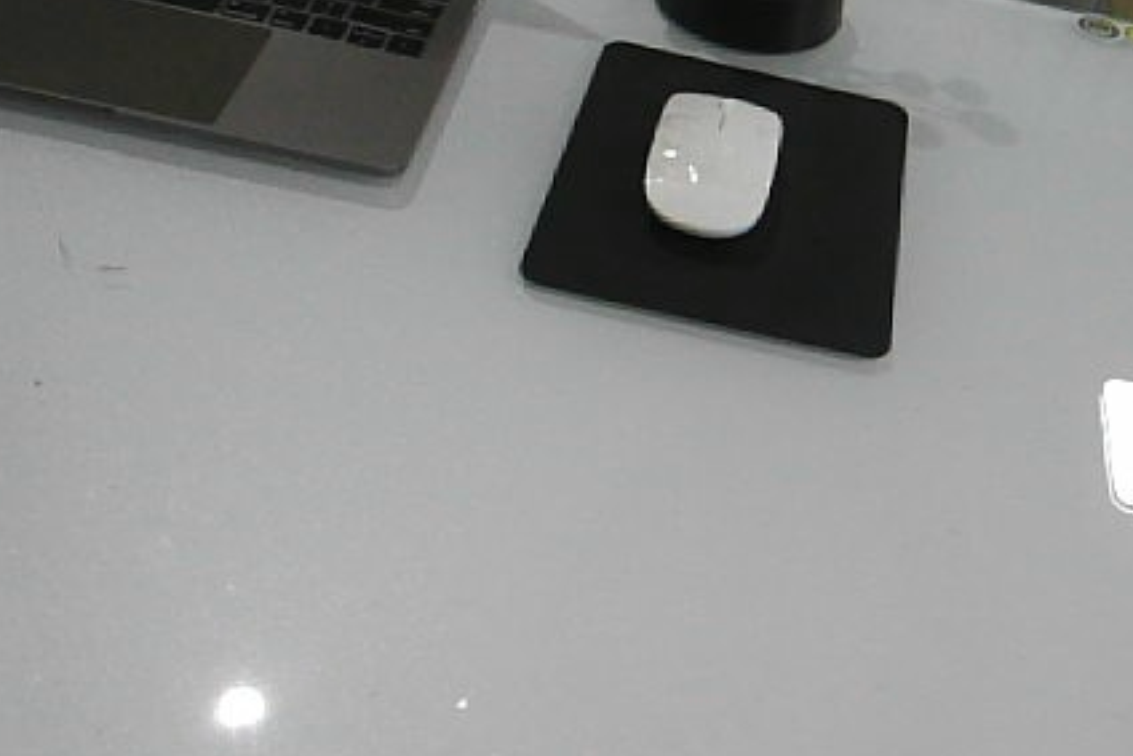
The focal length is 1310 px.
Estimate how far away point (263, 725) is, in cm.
41.0
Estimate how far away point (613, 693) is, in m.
0.438
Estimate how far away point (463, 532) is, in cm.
47.2
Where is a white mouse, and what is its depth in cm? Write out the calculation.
Location: (717, 145)
Endpoints: (649, 150), (771, 181)
Apparent size = √((771 − 649)² + (181 − 150)²) = 126 px
Physical size ≈ 5.8 cm
Depth = focal length × physical size ÷ apparent size = 1310 × 5.8 ÷ 126 = 60.3 cm
